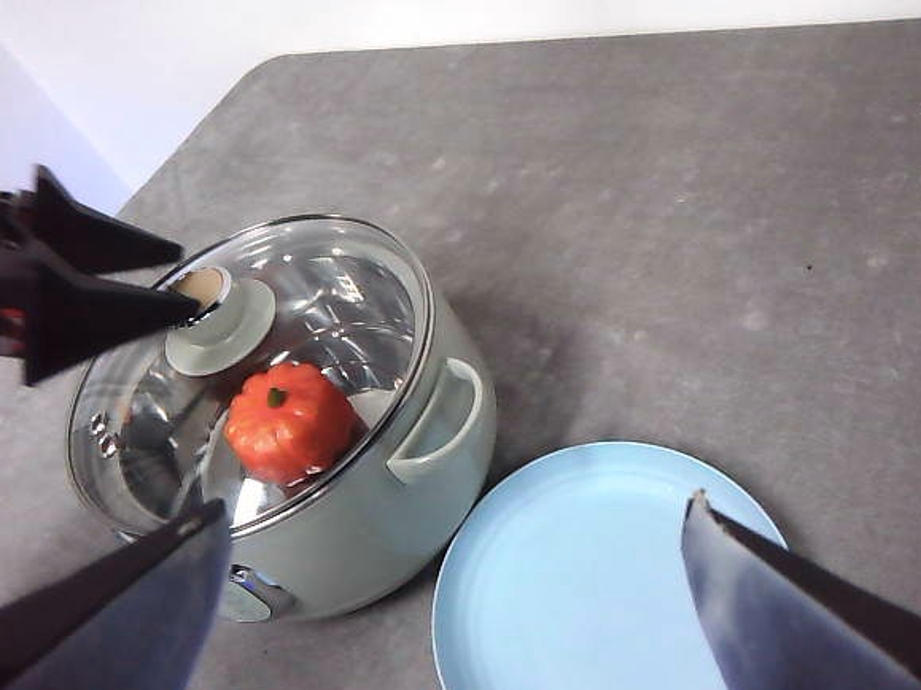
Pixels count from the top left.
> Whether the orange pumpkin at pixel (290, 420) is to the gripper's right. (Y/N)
N
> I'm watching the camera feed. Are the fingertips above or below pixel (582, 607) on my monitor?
In the picture, the fingertips are above pixel (582, 607).
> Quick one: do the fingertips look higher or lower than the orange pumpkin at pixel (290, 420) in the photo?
The fingertips are lower in the photo.
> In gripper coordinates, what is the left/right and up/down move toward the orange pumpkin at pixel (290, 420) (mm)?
The alignment correction needed for the orange pumpkin at pixel (290, 420) in the gripper's frame is 104 mm to the left and 113 mm down.
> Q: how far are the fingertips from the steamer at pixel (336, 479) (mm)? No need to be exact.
Distance is 238 mm.
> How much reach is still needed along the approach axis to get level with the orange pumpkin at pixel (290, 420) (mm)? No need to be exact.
The orange pumpkin at pixel (290, 420) is 292 mm ahead.
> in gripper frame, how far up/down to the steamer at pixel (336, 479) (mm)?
In gripper coordinates, the vertical correction needed to align with the steamer at pixel (336, 479) is 106 mm down.
